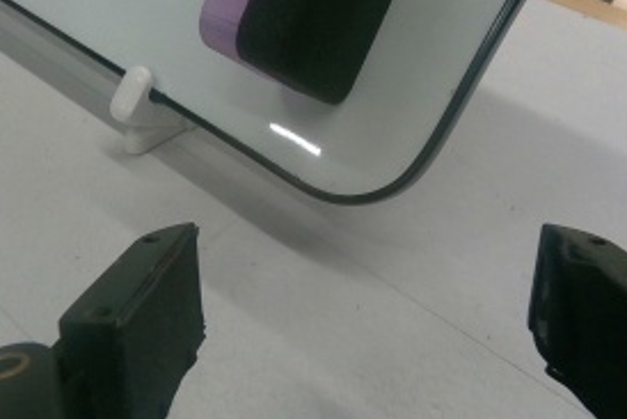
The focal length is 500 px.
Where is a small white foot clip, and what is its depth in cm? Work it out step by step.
Pixel: (156, 124)
Edges: (126, 76), (162, 143)
Size in pixels = sqrt((162 - 126)^2 + (143 - 76)^2) = 76 px
True size: about 3.1 cm
Distance = focal length * true size / size in pixels = 500 * 3.1 / 76 = 20.4 cm
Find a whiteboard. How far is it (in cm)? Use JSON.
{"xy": [351, 149], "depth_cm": 16.4}
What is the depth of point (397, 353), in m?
0.16
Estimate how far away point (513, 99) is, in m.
0.27
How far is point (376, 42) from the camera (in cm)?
16.0
